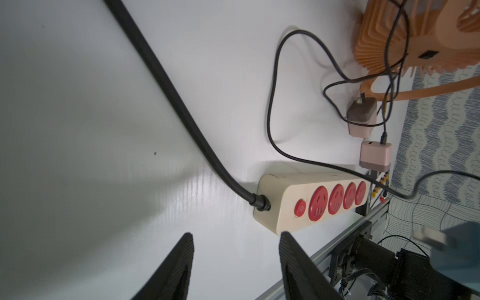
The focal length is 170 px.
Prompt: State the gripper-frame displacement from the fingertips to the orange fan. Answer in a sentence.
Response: Relative to the gripper's fingertips, the orange fan is positioned 199 mm right, 107 mm up and 137 mm forward.

